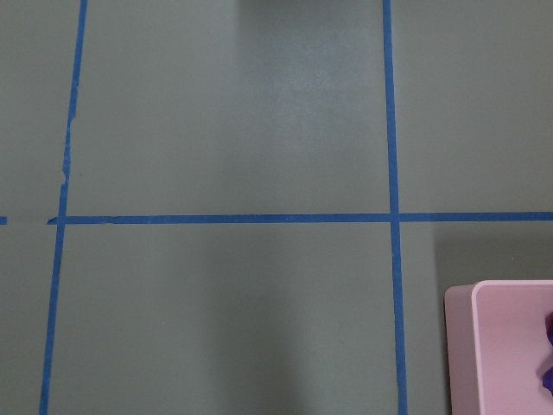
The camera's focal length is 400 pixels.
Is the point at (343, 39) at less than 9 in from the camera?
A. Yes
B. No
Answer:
B. No
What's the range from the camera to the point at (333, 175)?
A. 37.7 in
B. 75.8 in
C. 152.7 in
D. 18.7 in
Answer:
D. 18.7 in
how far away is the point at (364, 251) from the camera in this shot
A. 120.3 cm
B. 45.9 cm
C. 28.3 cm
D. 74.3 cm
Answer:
B. 45.9 cm
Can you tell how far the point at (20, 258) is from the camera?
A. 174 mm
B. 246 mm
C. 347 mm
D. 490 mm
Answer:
D. 490 mm
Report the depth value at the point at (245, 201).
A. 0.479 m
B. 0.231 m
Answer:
A. 0.479 m
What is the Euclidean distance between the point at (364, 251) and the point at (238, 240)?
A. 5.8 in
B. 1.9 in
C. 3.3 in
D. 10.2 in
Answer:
A. 5.8 in
